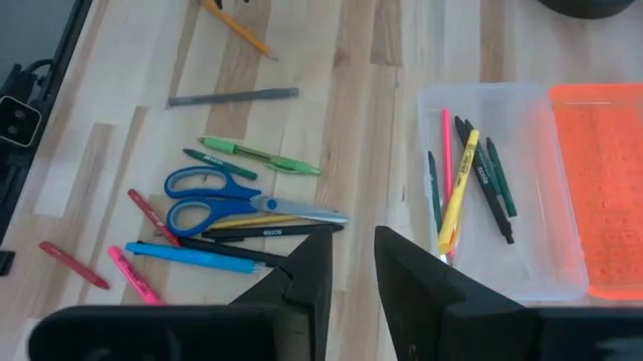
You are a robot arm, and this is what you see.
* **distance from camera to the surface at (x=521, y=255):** 32.7 cm
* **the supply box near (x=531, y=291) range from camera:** 31.7 cm
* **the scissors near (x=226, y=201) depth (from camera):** 33.8 cm
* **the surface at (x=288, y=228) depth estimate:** 33.4 cm
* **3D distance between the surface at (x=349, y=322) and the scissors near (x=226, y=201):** 17.2 cm
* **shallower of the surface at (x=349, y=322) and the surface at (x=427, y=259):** The surface at (x=427, y=259)
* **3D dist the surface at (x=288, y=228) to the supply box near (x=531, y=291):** 24.8 cm
